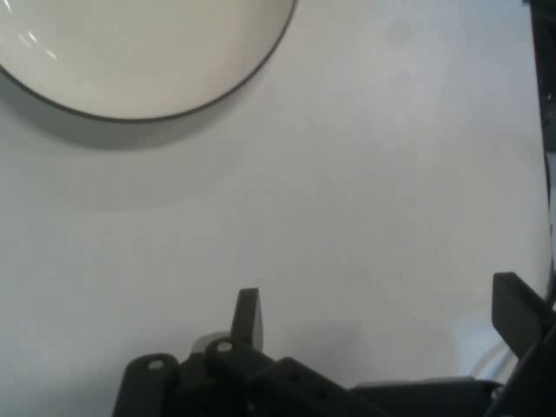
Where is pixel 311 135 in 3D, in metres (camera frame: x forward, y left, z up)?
(0.320, -0.020, 0.044)

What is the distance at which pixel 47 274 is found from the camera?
30.7 centimetres

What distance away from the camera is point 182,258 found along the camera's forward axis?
0.313 m

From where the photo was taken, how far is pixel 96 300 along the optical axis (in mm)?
309

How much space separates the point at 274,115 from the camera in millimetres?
318

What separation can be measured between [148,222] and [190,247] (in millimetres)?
29

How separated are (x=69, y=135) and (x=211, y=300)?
12.7 cm

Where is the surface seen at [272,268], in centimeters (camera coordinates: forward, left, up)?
(31.8, 0.4, -3.7)

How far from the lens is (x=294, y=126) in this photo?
31.9 centimetres

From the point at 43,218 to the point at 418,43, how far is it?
24.8 centimetres

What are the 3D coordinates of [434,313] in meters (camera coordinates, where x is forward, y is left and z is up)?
(0.328, -0.097, -0.065)

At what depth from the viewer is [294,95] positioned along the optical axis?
31.9 cm

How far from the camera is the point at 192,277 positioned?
0.314m

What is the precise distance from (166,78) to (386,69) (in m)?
0.133

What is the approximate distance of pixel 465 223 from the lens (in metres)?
0.330

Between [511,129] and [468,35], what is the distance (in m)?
0.064

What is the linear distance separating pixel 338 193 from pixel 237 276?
80 mm

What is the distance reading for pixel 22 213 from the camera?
306 mm
